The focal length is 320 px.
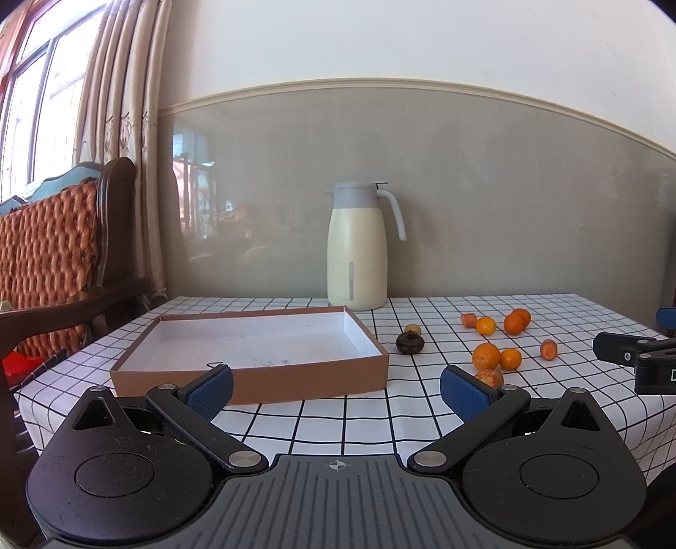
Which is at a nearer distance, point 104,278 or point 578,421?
point 578,421

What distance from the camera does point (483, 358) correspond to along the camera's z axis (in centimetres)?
38.5

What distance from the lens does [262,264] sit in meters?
0.820

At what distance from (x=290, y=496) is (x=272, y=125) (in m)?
0.852

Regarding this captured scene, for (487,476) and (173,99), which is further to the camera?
(173,99)

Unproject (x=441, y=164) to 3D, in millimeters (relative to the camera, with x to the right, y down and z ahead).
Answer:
(265, -325, 738)

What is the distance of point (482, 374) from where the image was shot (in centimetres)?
33.1

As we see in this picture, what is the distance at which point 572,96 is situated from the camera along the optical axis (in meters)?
0.666

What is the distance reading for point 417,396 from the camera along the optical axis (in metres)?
0.351

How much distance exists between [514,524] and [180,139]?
987mm

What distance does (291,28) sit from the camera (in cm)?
68.2

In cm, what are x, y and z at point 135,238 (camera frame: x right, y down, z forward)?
(-57.2, -15.0, 75.2)

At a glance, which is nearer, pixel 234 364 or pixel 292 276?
pixel 234 364

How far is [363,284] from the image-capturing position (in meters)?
0.665

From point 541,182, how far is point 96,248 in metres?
1.208

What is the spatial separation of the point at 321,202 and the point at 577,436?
0.774m

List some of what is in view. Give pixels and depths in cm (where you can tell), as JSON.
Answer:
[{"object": "curtain", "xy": [127, 127], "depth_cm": 67.9}, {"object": "jug", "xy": [358, 249], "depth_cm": 65.2}, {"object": "dark wooden chair", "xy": [64, 237]}, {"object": "box", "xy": [249, 355], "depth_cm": 45.8}]

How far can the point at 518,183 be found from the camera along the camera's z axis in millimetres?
732
